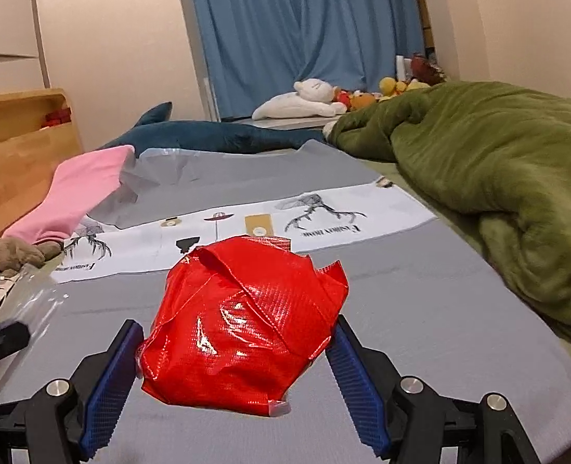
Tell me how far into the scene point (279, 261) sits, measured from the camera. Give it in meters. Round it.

0.12 meters.

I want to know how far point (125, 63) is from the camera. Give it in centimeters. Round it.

126 centimeters.

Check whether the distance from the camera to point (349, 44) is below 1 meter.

No.

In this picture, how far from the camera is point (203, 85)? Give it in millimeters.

1500 millimeters.

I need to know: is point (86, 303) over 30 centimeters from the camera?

Yes.

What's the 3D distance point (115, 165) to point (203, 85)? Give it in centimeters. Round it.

69 centimeters.

